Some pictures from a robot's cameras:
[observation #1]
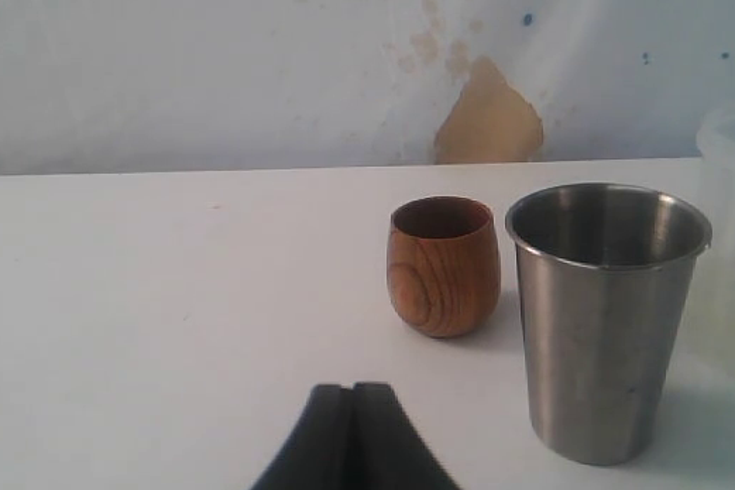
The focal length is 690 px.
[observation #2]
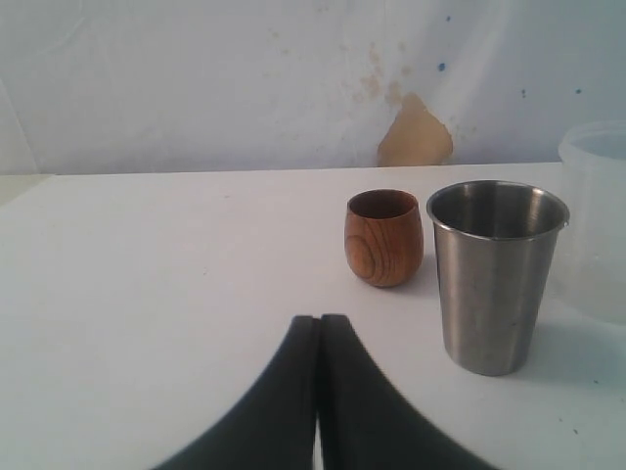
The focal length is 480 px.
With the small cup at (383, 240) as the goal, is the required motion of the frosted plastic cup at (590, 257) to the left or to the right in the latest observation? left
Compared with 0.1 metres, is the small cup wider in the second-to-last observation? No.
